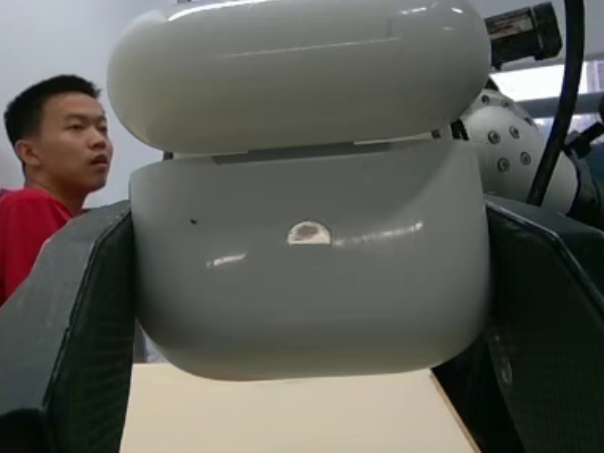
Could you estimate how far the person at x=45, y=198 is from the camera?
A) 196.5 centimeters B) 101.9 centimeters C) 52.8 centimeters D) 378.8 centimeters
B) 101.9 centimeters
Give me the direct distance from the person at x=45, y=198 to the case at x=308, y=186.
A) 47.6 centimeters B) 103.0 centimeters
B) 103.0 centimeters
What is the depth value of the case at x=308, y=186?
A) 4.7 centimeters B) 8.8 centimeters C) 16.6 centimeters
B) 8.8 centimeters
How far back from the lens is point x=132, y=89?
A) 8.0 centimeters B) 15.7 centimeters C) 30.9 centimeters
A) 8.0 centimeters
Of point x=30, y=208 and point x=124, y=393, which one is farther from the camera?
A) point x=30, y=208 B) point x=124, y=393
A) point x=30, y=208
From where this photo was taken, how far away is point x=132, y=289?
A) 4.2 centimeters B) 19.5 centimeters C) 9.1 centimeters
C) 9.1 centimeters
